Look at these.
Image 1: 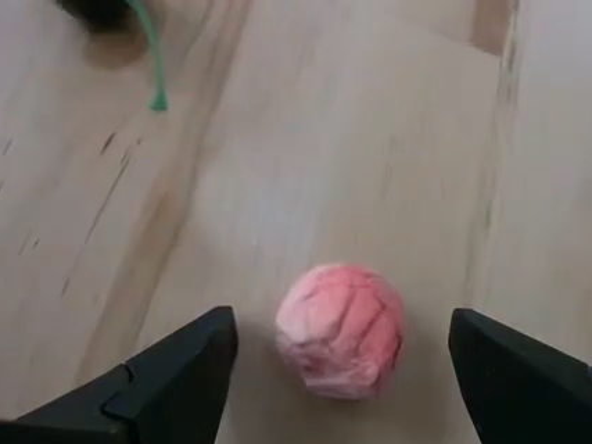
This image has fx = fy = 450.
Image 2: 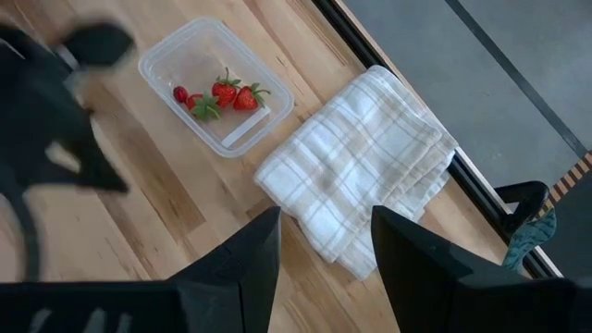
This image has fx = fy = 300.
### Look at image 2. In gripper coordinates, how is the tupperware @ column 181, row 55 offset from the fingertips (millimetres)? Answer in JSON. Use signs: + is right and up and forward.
{"right_mm": -178, "up_mm": 55, "forward_mm": 337}

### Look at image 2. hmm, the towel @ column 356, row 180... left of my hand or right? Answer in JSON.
{"result": "right"}

